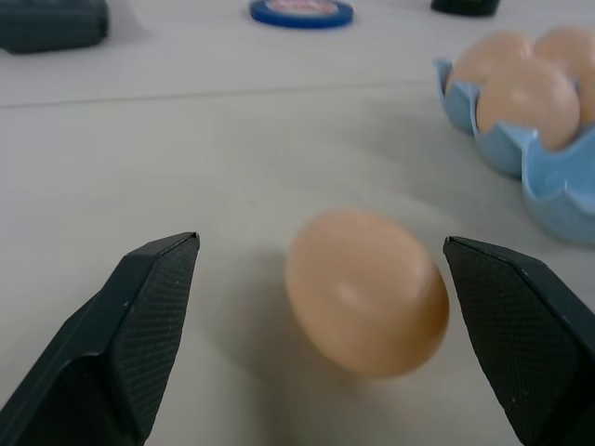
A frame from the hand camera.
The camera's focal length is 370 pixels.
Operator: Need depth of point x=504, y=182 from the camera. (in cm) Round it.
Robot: Its depth is about 18 cm.
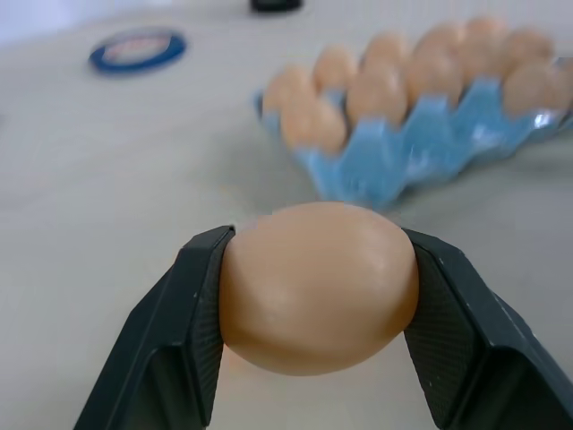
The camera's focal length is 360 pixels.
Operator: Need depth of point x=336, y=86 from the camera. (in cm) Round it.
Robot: Its depth is about 25 cm.
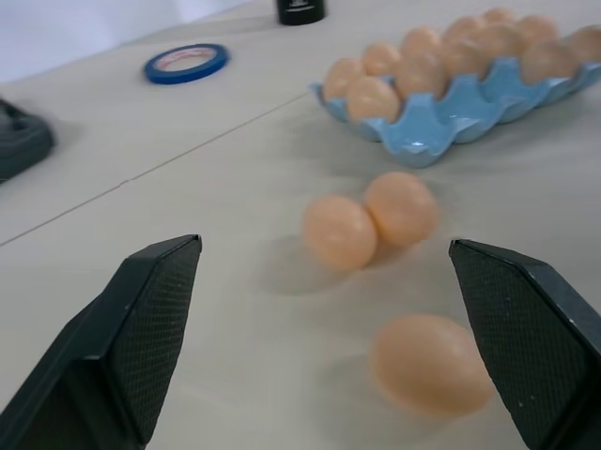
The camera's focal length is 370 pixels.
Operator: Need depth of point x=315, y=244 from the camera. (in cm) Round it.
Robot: Its depth is about 20 cm.
